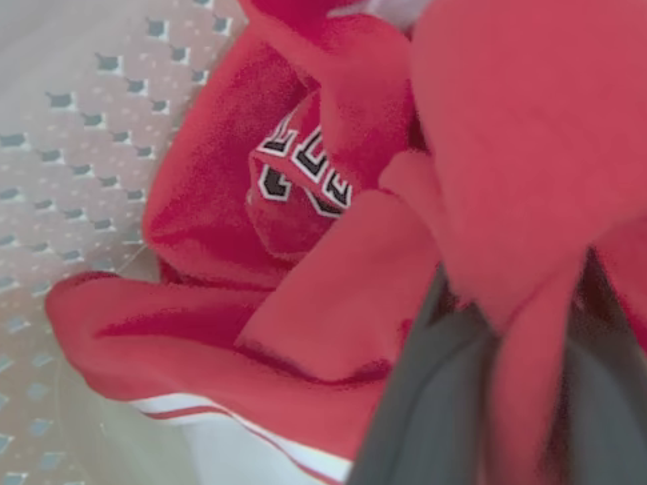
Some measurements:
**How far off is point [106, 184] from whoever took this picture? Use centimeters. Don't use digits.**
Twenty centimetres.

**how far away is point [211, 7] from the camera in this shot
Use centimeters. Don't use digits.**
Seventeen centimetres.

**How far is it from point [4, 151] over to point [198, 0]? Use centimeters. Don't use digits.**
Six centimetres.

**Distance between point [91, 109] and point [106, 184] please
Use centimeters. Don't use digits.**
Three centimetres.

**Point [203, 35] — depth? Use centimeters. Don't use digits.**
Eighteen centimetres.

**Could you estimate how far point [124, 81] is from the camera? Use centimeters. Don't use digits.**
Eighteen centimetres.

